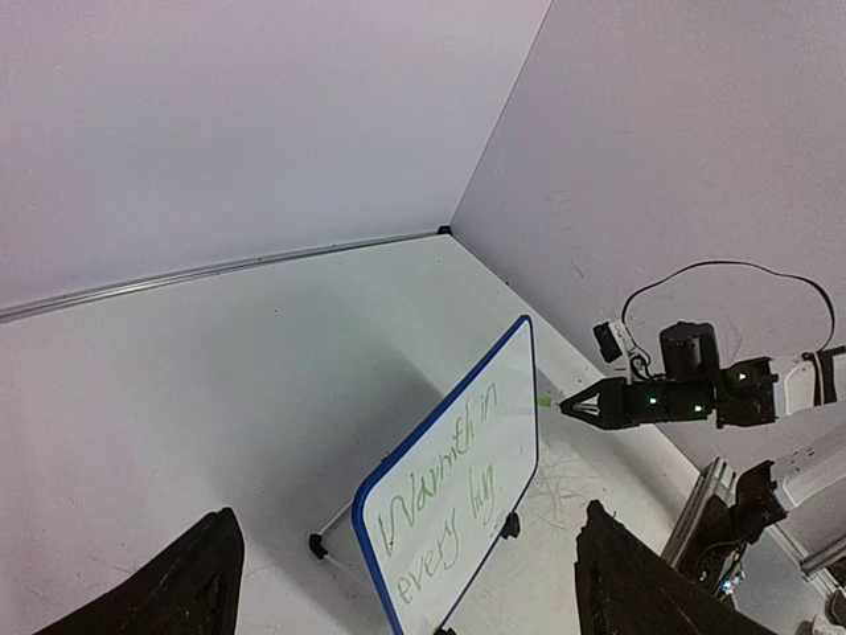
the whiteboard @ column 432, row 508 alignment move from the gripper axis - right by 1.4 cm, down by 17.3 cm
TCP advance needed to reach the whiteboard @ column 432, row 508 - 15.0 cm
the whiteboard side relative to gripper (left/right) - right
